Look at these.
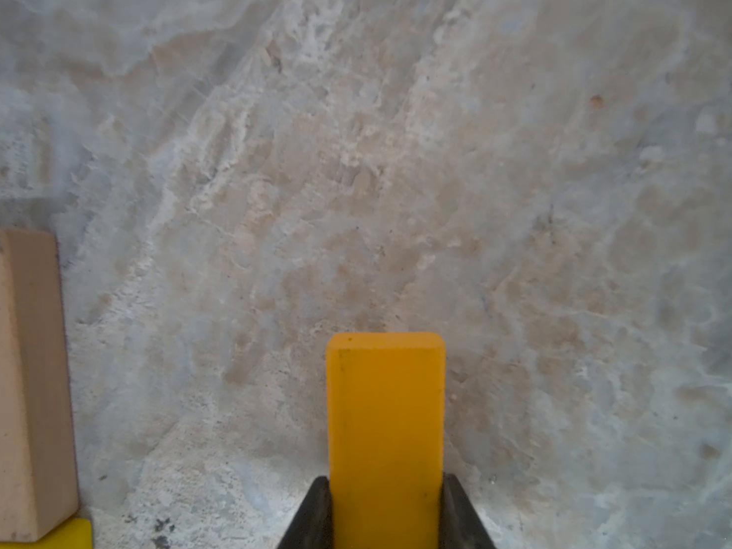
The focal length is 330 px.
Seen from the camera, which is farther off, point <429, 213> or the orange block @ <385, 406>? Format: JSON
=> {"answer": "point <429, 213>"}
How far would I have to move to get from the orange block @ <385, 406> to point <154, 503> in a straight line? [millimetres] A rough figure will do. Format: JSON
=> {"answer_mm": 98}
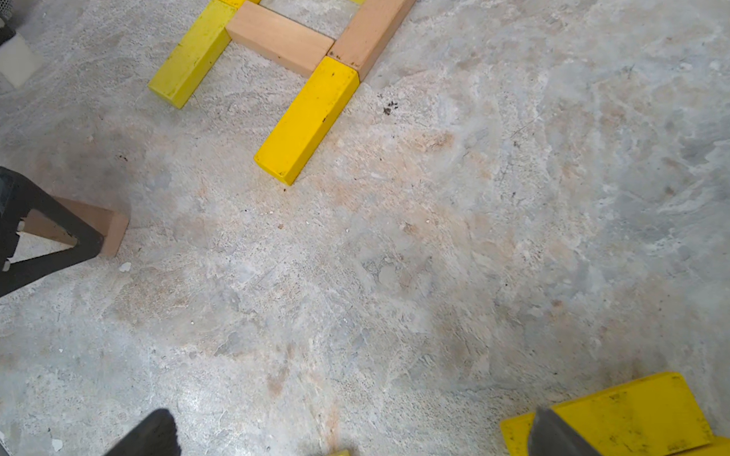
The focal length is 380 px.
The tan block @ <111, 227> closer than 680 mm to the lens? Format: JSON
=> {"answer": true}
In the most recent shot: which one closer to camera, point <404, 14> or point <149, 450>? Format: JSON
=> {"answer": "point <149, 450>"}
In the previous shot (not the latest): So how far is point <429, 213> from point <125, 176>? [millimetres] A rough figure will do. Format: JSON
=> {"answer_mm": 99}
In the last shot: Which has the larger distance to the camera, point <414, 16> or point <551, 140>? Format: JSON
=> {"answer": "point <414, 16>"}
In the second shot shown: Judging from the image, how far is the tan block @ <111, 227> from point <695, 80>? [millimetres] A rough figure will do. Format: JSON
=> {"answer_mm": 413}
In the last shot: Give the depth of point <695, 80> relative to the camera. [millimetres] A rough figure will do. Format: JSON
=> {"answer_mm": 254}
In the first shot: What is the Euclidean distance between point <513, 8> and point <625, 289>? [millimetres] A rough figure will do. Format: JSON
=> {"answer_mm": 84}
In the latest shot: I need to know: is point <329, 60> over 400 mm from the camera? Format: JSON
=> {"answer": false}
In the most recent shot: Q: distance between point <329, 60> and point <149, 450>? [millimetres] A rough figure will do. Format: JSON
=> {"answer_mm": 254}
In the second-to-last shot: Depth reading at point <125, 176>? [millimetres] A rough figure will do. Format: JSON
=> {"answer_mm": 114}
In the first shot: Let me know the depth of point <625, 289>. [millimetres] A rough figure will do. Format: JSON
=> {"answer_mm": 96}
